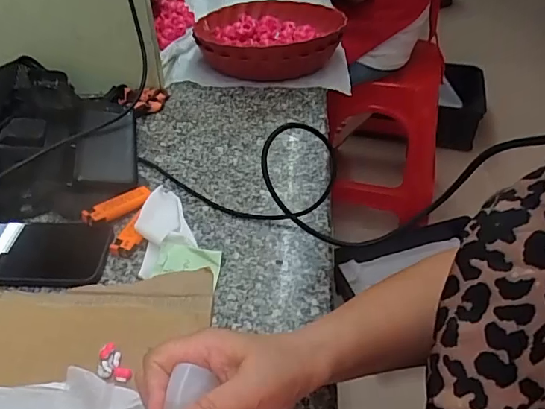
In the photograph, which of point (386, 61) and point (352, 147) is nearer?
point (386, 61)

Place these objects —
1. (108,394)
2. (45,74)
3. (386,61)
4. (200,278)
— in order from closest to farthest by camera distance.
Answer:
(108,394) < (200,278) < (45,74) < (386,61)

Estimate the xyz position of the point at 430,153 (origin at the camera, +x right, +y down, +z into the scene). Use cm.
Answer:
(46.5, -15.2, 144.0)

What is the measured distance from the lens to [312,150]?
0.63 meters

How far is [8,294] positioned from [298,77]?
51.8 centimetres

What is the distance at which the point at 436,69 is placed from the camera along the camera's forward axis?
1334 mm

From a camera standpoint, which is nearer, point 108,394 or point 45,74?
point 108,394

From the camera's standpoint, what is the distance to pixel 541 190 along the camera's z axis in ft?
0.99

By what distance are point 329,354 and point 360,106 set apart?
1.06 meters

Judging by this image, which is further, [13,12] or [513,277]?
[13,12]

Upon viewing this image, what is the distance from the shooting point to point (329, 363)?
1.093 ft

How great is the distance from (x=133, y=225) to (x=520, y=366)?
37.8 centimetres

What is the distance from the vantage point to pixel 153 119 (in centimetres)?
68.1

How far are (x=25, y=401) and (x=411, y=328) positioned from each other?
0.993 feet

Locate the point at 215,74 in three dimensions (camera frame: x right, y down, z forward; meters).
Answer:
(-0.093, -0.211, 0.759)

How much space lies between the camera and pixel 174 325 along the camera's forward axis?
43.0cm

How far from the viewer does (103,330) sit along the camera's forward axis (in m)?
0.42

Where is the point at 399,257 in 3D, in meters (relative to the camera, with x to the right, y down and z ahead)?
(0.371, 0.153, 1.435)

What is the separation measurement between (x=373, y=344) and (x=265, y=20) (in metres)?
0.65

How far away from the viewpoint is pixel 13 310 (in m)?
0.43

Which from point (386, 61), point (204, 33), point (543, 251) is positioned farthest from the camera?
point (386, 61)

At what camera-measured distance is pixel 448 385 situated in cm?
28.0

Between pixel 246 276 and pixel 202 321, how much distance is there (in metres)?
0.07
